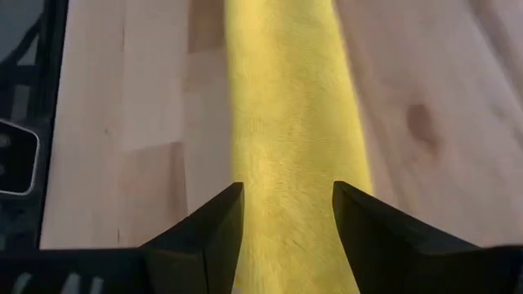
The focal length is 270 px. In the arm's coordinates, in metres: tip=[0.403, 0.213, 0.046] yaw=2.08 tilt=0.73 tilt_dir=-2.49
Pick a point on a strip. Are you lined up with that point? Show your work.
Strip: at (286, 106)
Going straight down, the gripper lands at: (293, 208)
Gap right in the image ~ -0.003 m
Gap up in the image ~ 0.067 m
Image right, in the arm's axes = (cos(yaw), sin(yaw)) = (cos(2.08), sin(2.08)) = (-0.487, 0.873)
Image up, in the arm's axes = (-sin(yaw), cos(yaw)) = (-0.873, -0.487)
Move = gap right * image right + gap up * image up = -0.003 * (-0.487, 0.873) + 0.067 * (-0.873, -0.487) = (-0.057, -0.035) m
Target = tip + move = (0.403, 0.213) + (-0.057, -0.035) = (0.346, 0.178) m
Length of the move = sqrt((-0.057)**2 + (-0.035)**2) = 0.067 m
Lined up (within 0.02 m)? 0.067 >= 0.02, so no
